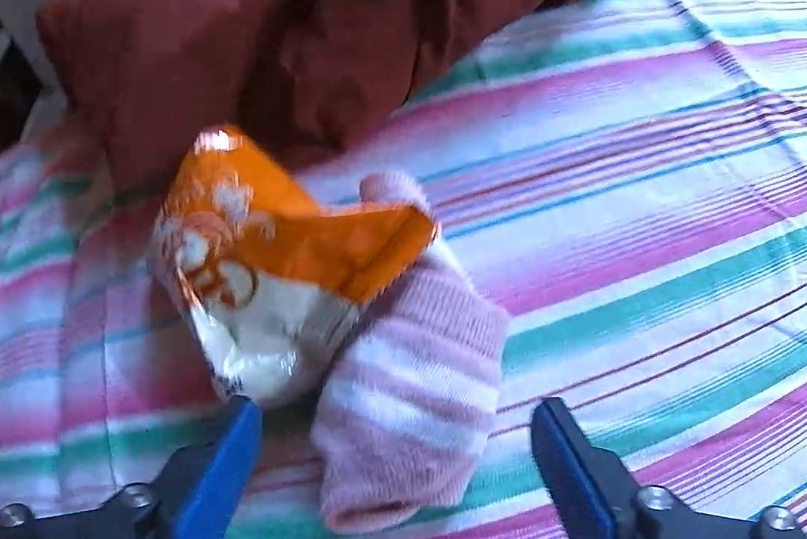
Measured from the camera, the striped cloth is 0.163 m away.
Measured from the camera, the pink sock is 0.124 m away.
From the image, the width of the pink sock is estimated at 0.049 m.
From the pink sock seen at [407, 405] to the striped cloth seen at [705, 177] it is 0.156 m.
